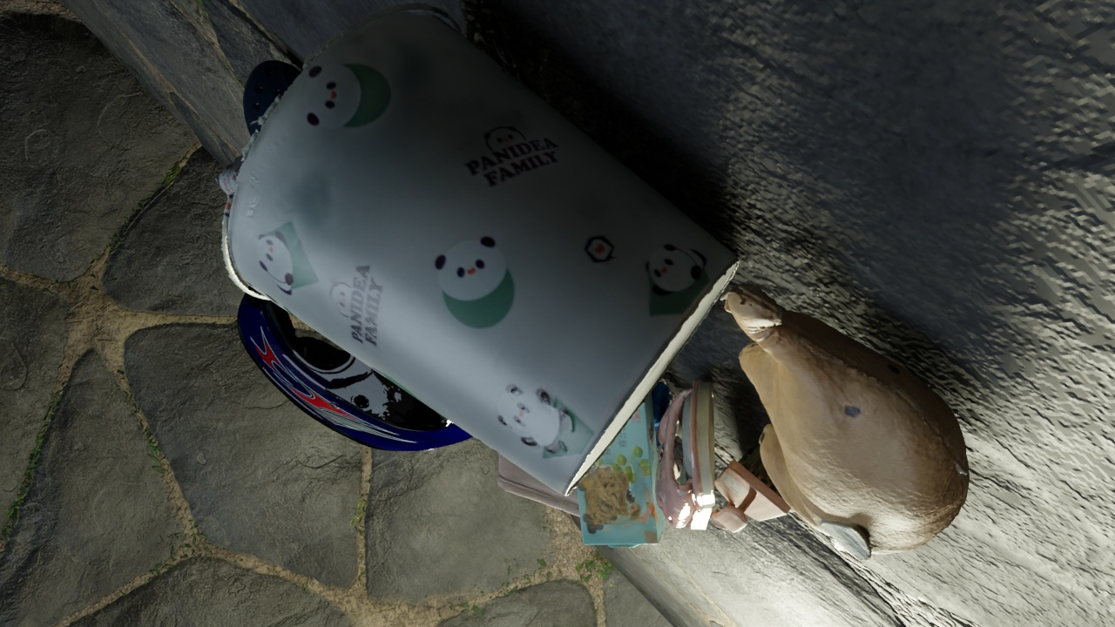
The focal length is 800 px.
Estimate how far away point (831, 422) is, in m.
0.420
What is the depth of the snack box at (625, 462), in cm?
77.6
